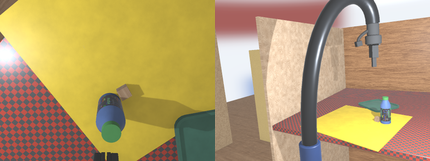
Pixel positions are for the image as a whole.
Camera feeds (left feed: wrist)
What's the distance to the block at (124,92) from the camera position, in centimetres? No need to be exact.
38 centimetres.
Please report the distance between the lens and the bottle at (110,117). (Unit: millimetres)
299 millimetres.
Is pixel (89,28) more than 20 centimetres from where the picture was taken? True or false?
True.
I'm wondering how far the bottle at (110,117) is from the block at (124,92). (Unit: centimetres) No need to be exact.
10 centimetres.
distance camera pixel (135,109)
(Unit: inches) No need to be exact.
16 inches.
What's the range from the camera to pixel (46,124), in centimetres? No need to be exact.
43 centimetres.
